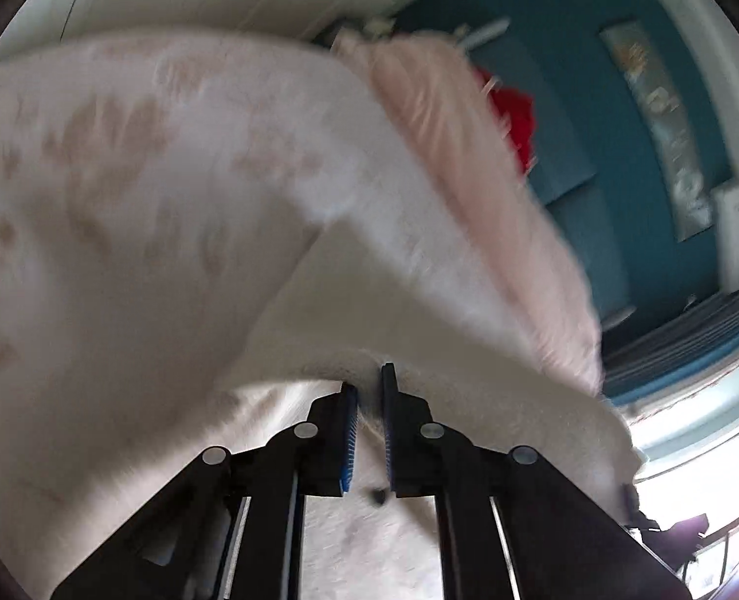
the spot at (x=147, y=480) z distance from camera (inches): 3.4
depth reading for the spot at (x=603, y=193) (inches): 46.5
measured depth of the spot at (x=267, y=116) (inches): 9.4
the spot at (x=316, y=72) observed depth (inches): 14.2
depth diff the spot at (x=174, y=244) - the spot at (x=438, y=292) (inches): -10.2
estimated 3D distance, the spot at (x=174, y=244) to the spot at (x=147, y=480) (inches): 4.9
